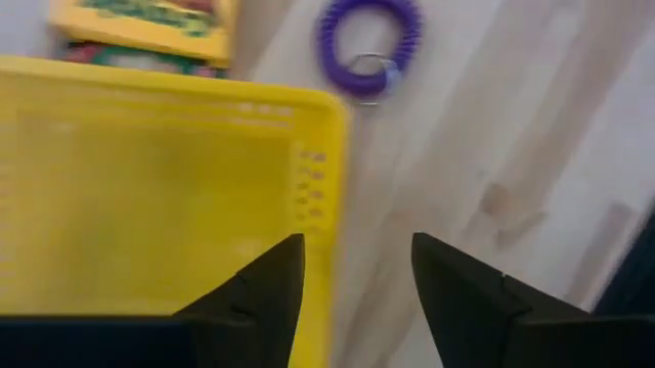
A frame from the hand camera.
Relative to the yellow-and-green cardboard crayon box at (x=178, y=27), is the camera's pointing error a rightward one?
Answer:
yes
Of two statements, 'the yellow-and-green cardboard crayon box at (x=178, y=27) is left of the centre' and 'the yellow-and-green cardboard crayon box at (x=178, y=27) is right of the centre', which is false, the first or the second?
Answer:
the second
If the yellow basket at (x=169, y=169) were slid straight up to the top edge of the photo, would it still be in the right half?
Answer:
no
